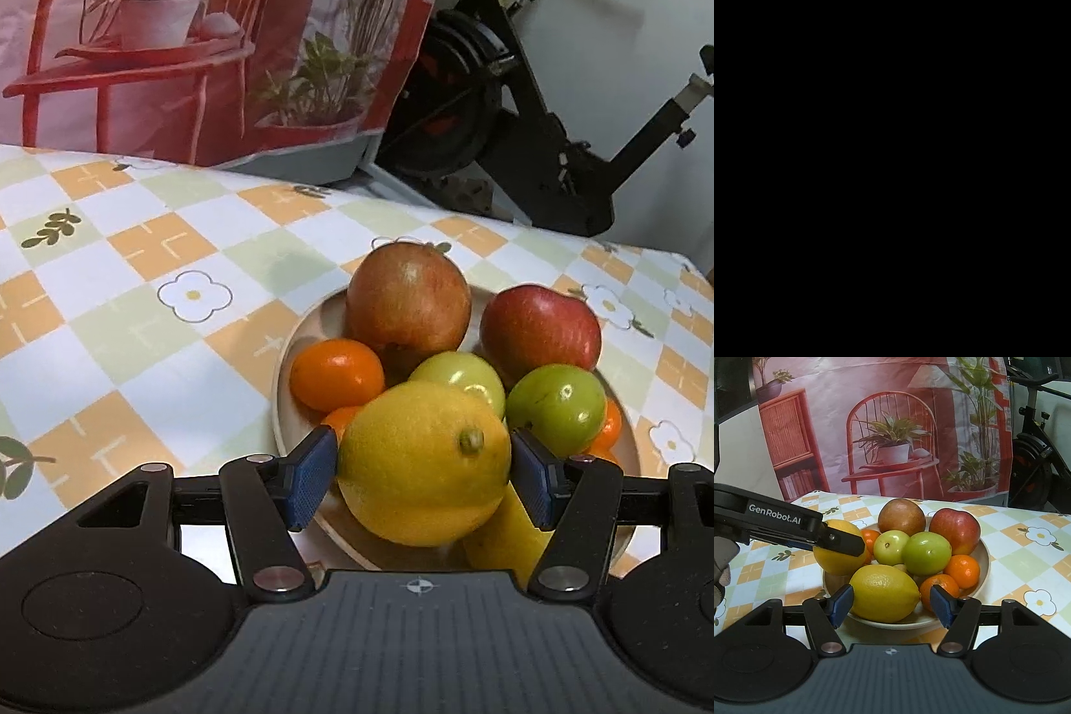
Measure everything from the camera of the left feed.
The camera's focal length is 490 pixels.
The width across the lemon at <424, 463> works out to 4.9 centimetres.
